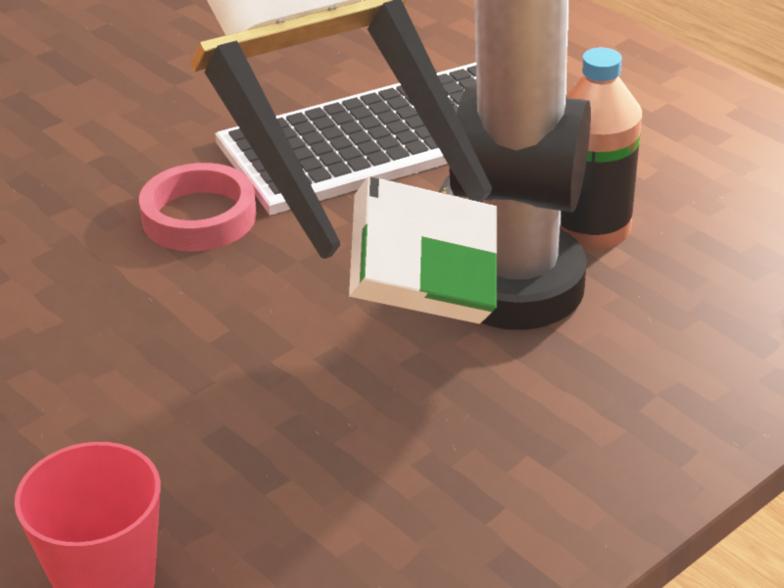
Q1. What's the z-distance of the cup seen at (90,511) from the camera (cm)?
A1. Its depth is about 100.4 cm.

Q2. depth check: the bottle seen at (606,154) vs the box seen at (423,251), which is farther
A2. The bottle is deeper.

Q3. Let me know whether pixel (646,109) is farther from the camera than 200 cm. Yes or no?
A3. no

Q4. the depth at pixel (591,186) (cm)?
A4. Maybe 123.8 cm.

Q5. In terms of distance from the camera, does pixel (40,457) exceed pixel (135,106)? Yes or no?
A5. no

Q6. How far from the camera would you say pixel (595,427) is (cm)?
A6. The camera is 110.9 cm from pixel (595,427).

